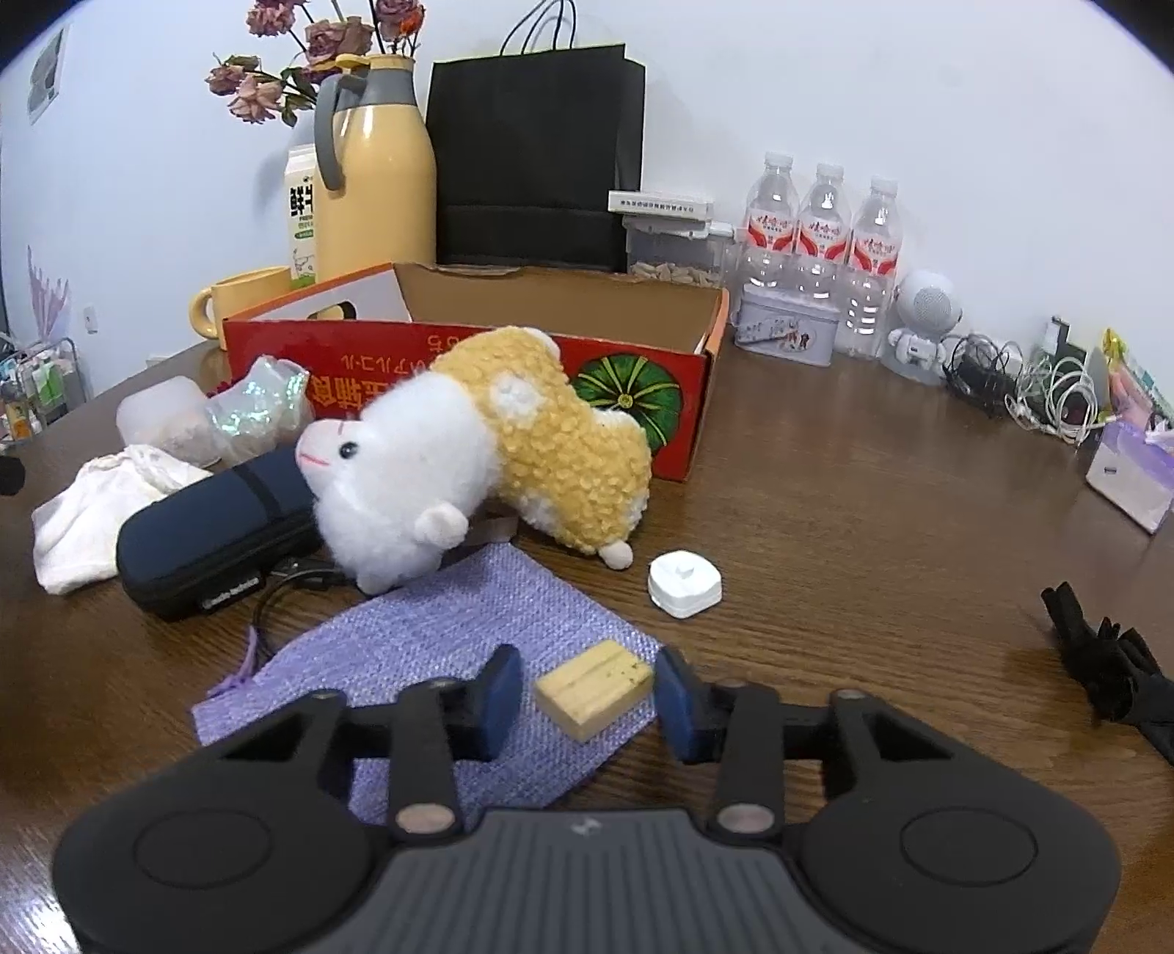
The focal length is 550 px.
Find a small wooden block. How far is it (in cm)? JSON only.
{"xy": [605, 680], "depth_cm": 15.5}
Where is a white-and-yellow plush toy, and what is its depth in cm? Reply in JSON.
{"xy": [495, 422], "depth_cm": 18.2}
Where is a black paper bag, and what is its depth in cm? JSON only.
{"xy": [536, 137], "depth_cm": 48.5}
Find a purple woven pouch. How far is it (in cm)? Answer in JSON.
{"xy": [442, 624], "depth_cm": 18.2}
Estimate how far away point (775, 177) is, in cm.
50.3
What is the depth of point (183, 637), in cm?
16.5
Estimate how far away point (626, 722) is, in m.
0.15
